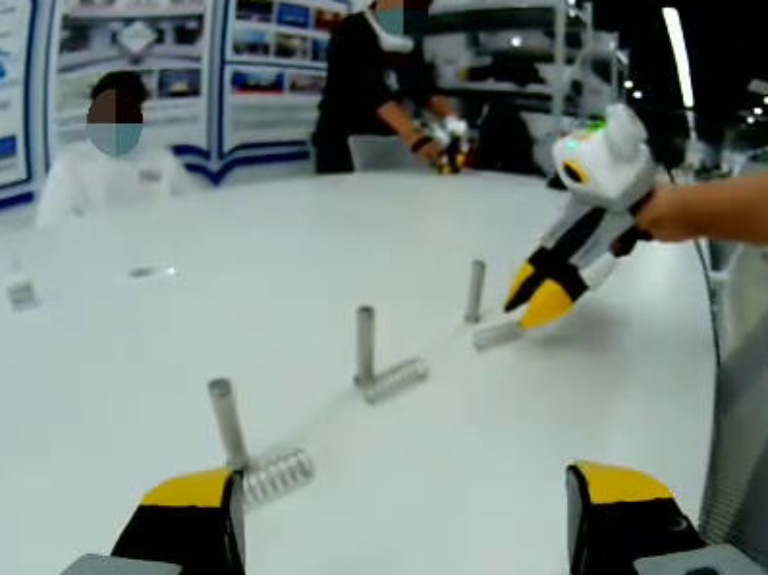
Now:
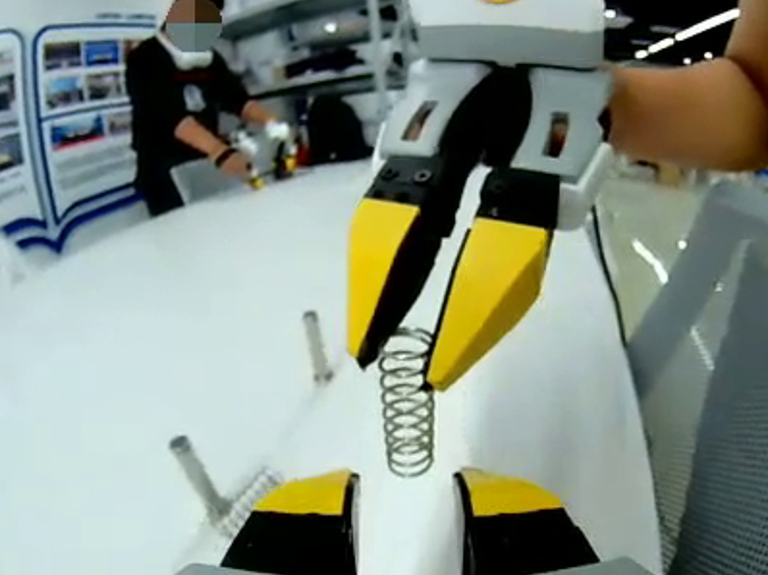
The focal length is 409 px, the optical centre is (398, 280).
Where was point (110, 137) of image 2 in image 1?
[289, 95]
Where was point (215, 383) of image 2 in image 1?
[380, 302]
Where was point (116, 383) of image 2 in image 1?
[288, 282]
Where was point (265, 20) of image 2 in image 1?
[454, 20]
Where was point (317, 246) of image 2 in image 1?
[479, 231]
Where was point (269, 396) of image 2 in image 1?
[426, 321]
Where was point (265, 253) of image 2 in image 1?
[432, 226]
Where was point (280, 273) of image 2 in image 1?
[445, 243]
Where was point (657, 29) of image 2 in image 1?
out of view
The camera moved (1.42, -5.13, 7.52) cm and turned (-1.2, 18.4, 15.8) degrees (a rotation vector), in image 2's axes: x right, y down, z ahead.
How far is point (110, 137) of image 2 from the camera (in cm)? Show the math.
Match in image 1: (289, 95)
Lens distortion: too large to triangulate
Estimated depth ≈ 185.7 cm
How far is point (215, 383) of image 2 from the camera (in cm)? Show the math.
Match in image 1: (380, 302)
Lens distortion: too large to triangulate
Estimated depth ≈ 31.7 cm
